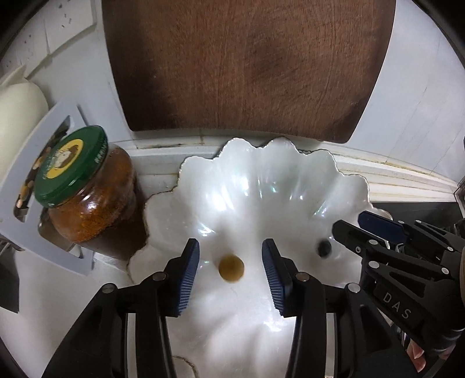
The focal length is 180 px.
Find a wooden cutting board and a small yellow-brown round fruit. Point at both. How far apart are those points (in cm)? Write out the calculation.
Wooden cutting board: at (247, 67), depth ≈ 12.5 cm
Small yellow-brown round fruit: at (232, 268), depth ≈ 17.7 cm
Offset in the image plane ≈ 18.7 cm
Depth offset = 17.7 - 12.5 = 5.2 cm
Straight-line distance = sqrt(offset in the image plane^2 + depth offset^2) = sqrt(18.7^2 + 5.2^2) = 19.4 cm
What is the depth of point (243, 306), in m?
0.166
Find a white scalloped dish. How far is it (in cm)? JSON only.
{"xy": [261, 151], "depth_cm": 22.0}
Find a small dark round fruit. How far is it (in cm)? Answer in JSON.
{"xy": [324, 249], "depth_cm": 20.1}
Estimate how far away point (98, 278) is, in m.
0.175
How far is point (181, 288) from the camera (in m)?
0.075
